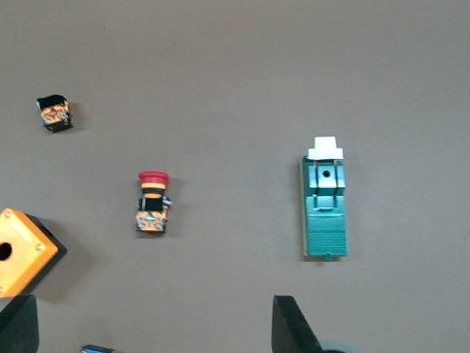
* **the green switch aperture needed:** 0.046 meters
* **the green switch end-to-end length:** 0.140 meters
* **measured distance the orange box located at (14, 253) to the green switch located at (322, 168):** 0.366 meters
